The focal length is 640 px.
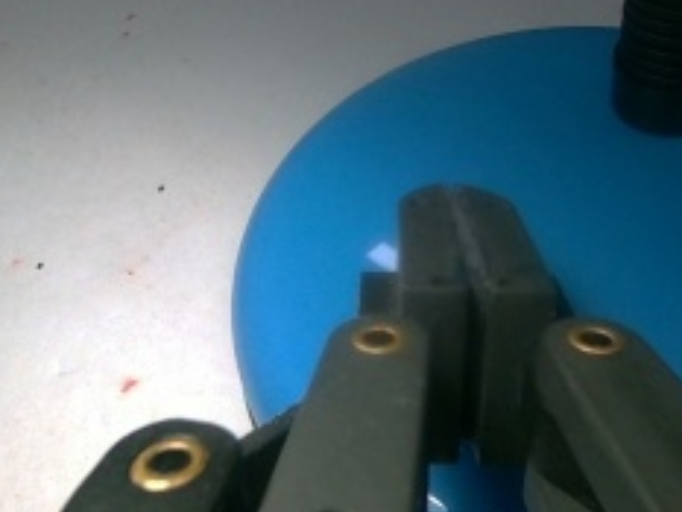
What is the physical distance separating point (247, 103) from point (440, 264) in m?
0.142

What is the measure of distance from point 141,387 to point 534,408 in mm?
105

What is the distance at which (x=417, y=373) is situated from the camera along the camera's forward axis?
0.067m

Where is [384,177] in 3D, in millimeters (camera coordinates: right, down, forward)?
(10, -17, 138)

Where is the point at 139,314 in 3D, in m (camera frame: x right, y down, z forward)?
(-0.050, 0.014, 0.166)

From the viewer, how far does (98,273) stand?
0.583 ft

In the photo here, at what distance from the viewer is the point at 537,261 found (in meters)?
0.081

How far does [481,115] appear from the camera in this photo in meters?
0.143

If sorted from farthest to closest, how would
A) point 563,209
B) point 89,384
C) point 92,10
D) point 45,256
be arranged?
point 92,10
point 45,256
point 89,384
point 563,209

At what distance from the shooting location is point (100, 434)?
14.7 centimetres

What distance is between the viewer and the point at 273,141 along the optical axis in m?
0.194

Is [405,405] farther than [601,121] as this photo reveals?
No

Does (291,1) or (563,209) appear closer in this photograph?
(563,209)

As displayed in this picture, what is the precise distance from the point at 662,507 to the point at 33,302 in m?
0.167

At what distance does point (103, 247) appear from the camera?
18.4 cm

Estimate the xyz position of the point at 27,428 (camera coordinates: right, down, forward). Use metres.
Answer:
(-0.070, 0.039, 0.153)

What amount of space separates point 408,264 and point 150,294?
0.103m

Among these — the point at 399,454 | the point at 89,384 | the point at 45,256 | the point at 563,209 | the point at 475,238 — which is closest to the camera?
the point at 399,454

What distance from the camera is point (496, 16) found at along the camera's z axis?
0.209 meters

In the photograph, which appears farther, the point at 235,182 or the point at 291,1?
the point at 291,1

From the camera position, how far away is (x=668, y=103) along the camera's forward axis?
121 millimetres

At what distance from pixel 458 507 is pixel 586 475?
0.030 metres

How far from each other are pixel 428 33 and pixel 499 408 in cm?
16.4
